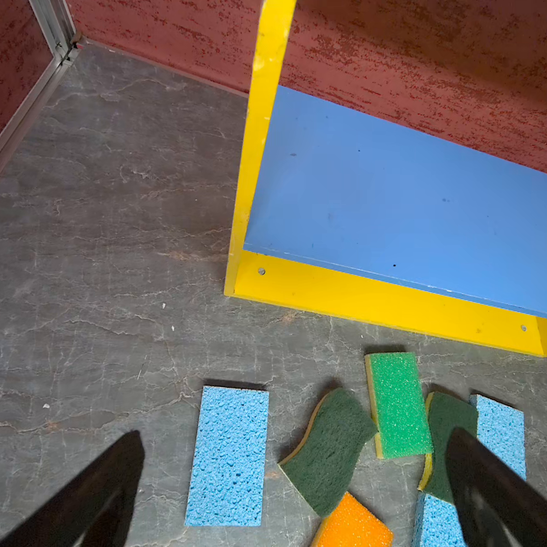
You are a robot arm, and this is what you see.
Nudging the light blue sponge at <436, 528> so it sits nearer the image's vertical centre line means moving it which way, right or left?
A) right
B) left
B
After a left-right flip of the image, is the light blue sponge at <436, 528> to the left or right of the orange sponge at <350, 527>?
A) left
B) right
A
